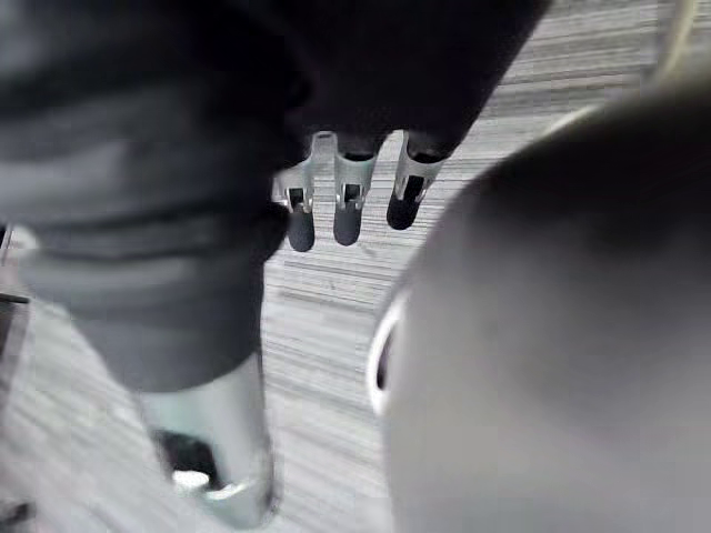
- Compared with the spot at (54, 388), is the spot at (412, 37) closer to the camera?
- Yes.
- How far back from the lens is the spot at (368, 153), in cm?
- 13.0 centimeters.
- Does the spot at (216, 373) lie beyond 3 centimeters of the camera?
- Yes.
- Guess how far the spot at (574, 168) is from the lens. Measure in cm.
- 5.1 centimeters.
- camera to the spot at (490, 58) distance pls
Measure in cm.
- 7.2 centimeters.
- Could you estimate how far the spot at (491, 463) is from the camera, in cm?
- 6.3 centimeters.
